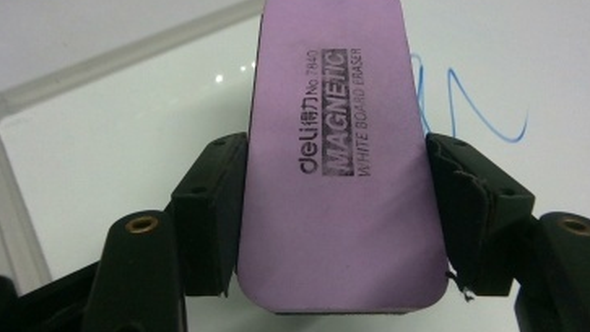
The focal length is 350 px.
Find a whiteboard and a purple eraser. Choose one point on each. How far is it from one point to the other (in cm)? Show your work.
Whiteboard: at (529, 33), depth ~ 24.4 cm
Purple eraser: at (343, 253), depth ~ 8.2 cm
Difference across the image ~ 18.1 cm
Depth difference = 24.4 - 8.2 = 16.2 cm
Distance = sqrt(difference across the image**2 + depth difference**2) = sqrt(18.1**2 + 16.2**2) = 24.3 cm
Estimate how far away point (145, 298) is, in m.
0.050
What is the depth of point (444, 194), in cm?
8.3
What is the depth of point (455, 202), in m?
0.079
